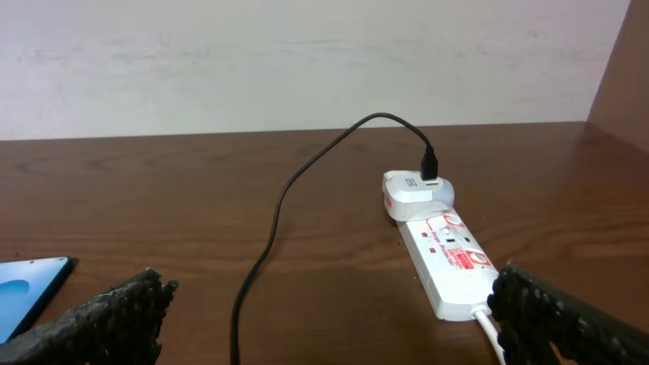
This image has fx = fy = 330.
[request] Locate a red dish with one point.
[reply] no red dish visible
[request] Give the pixel coordinates of the strip.
[reply] (445,258)
